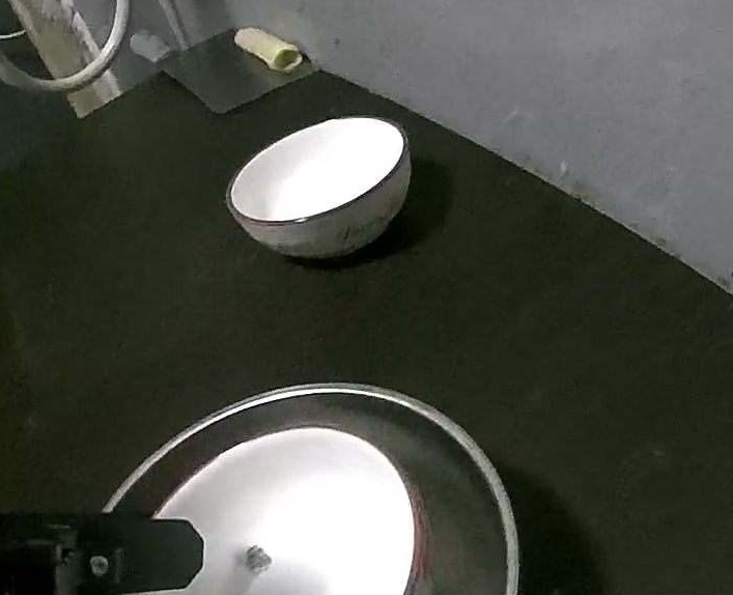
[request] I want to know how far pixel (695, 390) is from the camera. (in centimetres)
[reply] Roughly 24.6 centimetres from the viewpoint.
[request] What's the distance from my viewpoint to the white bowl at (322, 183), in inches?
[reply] 14.8 inches or so.
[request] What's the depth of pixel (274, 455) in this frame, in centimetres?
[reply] It's about 19.8 centimetres away.
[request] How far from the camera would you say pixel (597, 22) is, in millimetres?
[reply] The depth is 275 millimetres.
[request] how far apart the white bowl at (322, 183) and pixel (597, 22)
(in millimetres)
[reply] About 156 millimetres.
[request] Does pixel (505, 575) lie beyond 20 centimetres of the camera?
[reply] no
